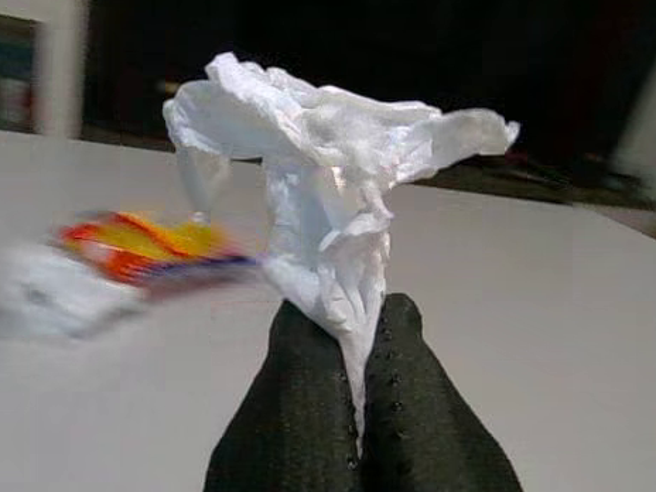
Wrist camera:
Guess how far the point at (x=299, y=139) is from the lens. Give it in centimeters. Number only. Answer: 10
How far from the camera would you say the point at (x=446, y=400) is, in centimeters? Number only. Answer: 7
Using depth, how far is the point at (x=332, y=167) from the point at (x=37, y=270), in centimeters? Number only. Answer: 29
